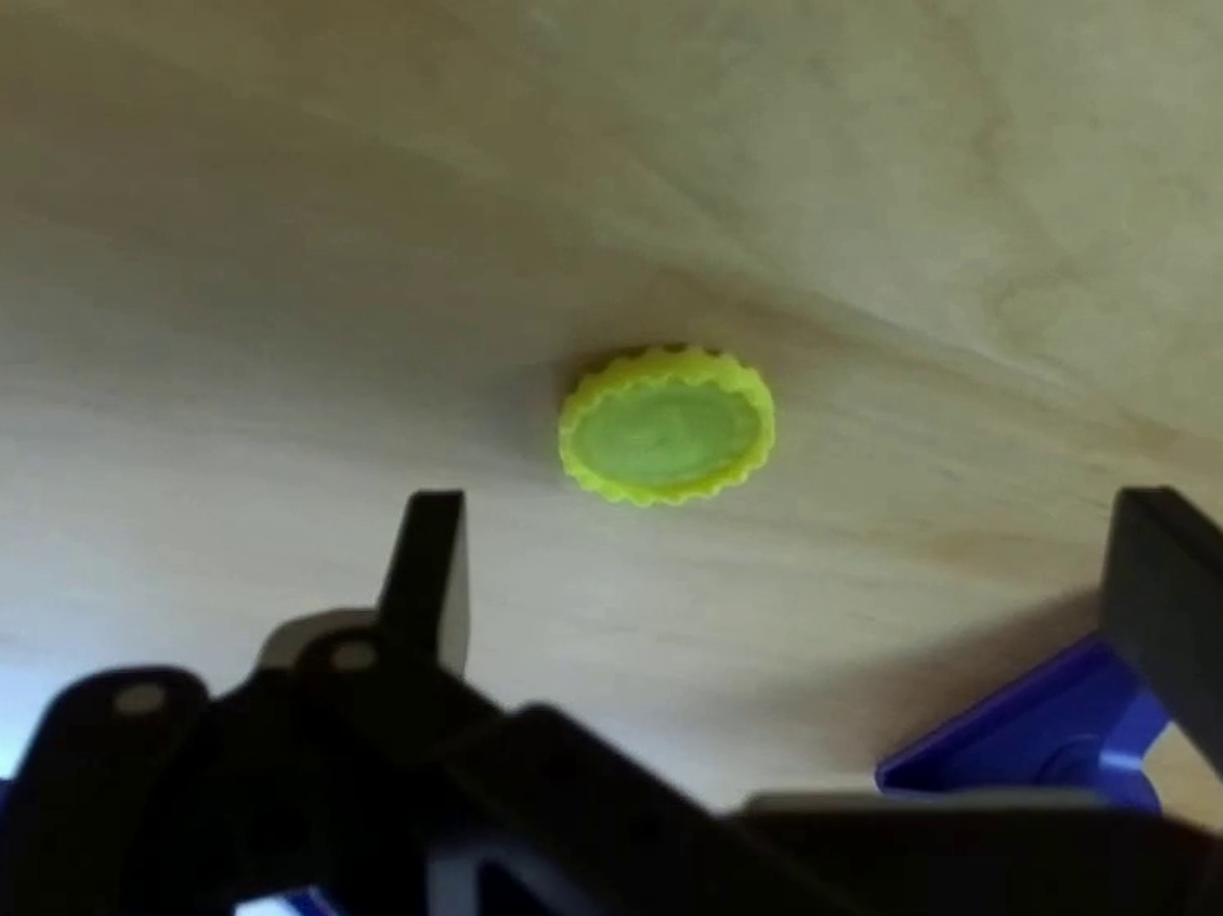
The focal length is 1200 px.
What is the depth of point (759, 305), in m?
0.162
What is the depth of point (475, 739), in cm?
9.4
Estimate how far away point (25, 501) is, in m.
0.188
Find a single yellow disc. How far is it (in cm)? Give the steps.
Position in the image: (669, 427)
Endpoints: (556, 425), (777, 425)
Size in the image = 777 - 556 = 221 px
True size ≈ 3.2 cm
Distance = focal length * true size / size in the image = 1200 * 3.2 / 221 = 17.4 cm
